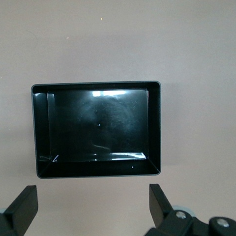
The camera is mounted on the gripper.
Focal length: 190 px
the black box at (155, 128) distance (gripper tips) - 39cm
